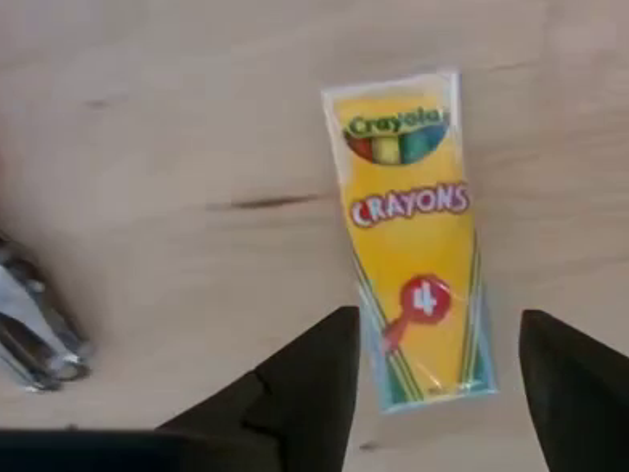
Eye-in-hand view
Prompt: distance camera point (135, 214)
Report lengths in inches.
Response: 6.4 inches

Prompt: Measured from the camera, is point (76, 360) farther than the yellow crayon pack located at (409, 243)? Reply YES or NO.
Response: YES

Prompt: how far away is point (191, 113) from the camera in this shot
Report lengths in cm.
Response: 15.5 centimetres

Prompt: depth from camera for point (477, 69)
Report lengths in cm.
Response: 14.7 centimetres

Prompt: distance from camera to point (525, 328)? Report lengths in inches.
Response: 3.9 inches

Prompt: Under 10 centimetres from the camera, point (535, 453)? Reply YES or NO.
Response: NO

